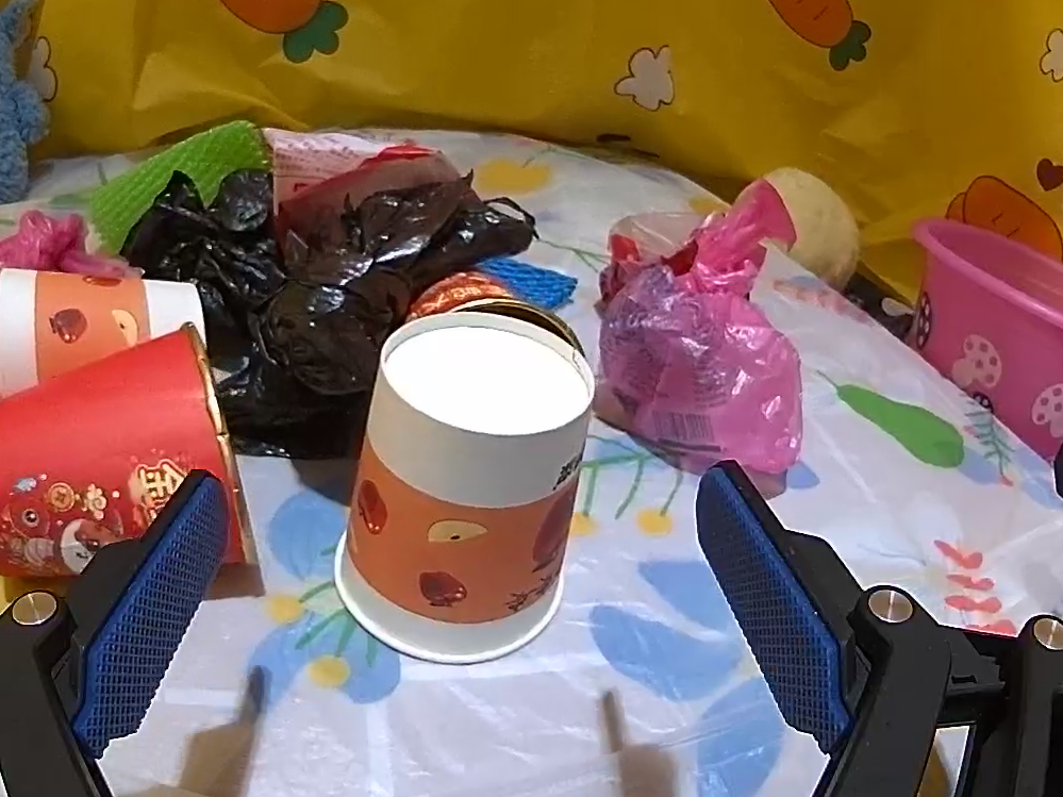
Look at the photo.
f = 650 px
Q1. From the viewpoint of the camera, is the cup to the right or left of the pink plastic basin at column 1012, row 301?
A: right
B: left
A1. B: left

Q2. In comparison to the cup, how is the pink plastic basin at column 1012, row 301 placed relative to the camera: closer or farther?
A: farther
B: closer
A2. A: farther

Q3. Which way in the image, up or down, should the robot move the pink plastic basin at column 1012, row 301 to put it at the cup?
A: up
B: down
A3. B: down

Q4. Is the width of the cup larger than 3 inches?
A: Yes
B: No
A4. B: No

